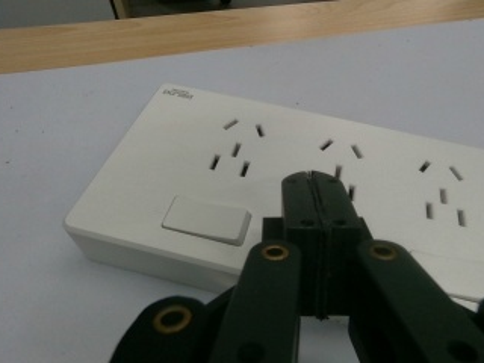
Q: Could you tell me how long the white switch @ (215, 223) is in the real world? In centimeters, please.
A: Around 2.9 centimeters long.
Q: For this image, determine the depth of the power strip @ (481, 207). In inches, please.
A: It's 5.2 inches away.
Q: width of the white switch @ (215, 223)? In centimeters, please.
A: Just about 1.2 centimeters.
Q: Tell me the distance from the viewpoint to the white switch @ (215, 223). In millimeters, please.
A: Its depth is about 117 millimeters.
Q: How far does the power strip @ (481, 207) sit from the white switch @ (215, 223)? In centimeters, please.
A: Straight line: 10.6 centimeters.
